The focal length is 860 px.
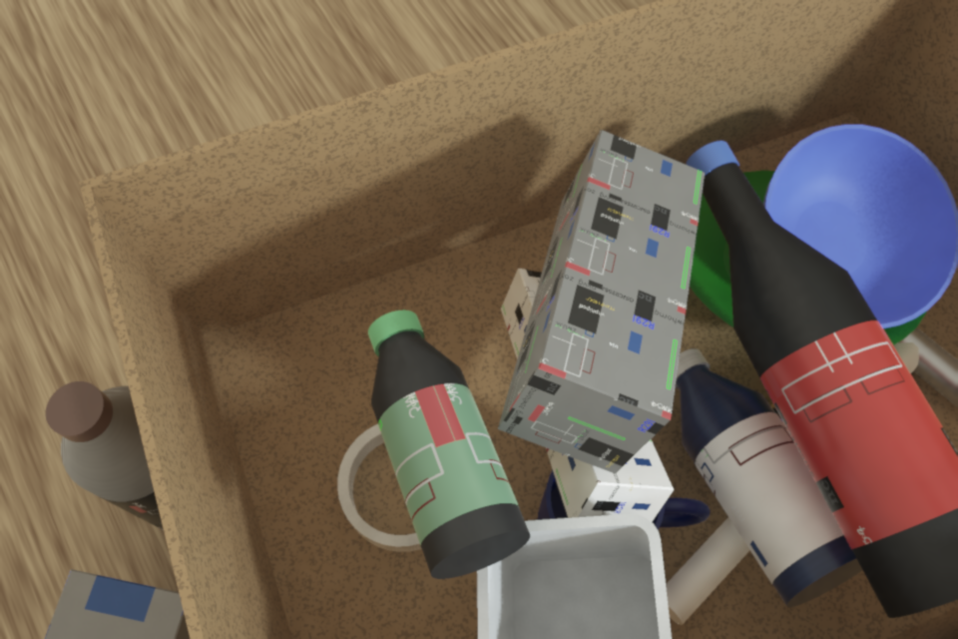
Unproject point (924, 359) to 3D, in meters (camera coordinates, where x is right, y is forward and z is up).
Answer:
(0.334, 0.641, -0.030)

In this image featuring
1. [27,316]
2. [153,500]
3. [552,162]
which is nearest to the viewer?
[153,500]

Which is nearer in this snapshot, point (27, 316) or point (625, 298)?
point (625, 298)

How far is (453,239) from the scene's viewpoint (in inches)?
27.05

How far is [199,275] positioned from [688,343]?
1.213 feet

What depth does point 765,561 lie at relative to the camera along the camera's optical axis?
534mm

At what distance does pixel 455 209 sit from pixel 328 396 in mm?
172

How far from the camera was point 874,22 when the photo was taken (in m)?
0.639

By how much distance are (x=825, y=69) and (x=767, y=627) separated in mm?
424

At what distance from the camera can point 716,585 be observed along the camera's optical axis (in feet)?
1.903

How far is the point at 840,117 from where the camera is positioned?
2.486ft

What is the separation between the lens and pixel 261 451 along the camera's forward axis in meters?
0.636

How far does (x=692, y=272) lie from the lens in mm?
645

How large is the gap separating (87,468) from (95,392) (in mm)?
53

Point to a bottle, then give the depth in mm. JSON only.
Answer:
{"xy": [841, 397], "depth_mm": 478}

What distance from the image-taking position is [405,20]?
0.806 meters

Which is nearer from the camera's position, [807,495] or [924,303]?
[807,495]

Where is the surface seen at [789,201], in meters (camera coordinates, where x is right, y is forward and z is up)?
(0.237, 0.653, 0.090)
